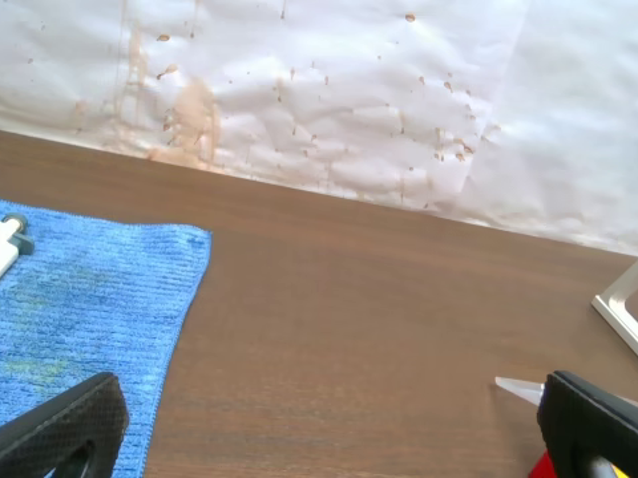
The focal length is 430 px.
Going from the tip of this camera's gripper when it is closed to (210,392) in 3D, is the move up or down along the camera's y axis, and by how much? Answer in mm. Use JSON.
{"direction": "down", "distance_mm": 67}

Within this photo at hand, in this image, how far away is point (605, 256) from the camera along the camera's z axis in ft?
2.182

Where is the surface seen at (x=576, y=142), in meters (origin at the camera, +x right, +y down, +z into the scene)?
(0.369, -0.138, 0.612)

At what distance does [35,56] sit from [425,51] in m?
0.487

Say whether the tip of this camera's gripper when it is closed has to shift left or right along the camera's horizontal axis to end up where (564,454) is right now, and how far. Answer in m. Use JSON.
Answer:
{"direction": "right", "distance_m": 0.046}

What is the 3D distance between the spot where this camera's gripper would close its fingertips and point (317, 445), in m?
0.202

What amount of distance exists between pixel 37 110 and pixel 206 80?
0.739 feet

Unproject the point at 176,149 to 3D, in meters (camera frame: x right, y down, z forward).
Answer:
(-0.195, -0.123, 0.591)

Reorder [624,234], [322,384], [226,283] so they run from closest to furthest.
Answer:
1. [322,384]
2. [226,283]
3. [624,234]

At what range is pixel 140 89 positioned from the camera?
1.818 feet

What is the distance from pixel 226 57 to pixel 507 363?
471 mm

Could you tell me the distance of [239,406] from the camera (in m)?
0.285

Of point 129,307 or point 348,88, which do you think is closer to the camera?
point 129,307

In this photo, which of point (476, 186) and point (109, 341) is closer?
point (109, 341)

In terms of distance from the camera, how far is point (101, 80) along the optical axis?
547 millimetres

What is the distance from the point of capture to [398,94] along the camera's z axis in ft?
1.864

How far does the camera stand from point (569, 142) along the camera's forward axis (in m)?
0.611

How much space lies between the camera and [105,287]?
0.349 metres

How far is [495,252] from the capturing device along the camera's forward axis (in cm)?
58.6

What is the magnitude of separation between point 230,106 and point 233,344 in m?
0.352

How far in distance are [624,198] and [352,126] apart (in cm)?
43.9

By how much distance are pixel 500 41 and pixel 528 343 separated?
0.377m

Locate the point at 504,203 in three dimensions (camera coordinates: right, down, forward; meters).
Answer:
(0.280, -0.053, 0.648)

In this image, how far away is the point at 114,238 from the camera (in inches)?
16.06

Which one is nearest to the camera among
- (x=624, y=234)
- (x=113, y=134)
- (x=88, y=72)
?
(x=88, y=72)

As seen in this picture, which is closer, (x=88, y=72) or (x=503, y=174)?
(x=88, y=72)

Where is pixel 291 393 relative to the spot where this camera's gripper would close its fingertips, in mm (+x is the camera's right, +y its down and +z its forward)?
(-20, 74, 209)
